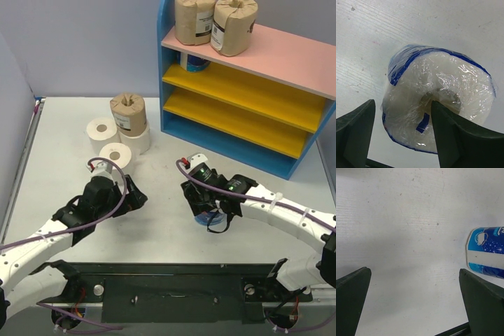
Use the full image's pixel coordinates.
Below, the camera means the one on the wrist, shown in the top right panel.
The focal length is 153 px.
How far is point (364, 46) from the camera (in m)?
0.227
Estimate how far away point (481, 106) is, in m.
0.140
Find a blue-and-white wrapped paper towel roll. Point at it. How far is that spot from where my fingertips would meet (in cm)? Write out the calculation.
Where the fingertips would meet: at (402, 102), depth ≈ 14.9 cm
Blue-and-white wrapped paper towel roll: at (440, 87), depth ≈ 13.0 cm
Ahead = object depth - fingertip depth = 13.0 - 14.9 = -1.9 cm
Right of the fingertips ≈ 3.3 cm
Down from the fingertips ≈ -1.5 cm
Straight-line distance = √(ahead² + right² + down²) = √((-1.9)² + 3.3² + (-1.5)²) = 4.1 cm
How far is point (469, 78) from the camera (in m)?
0.132
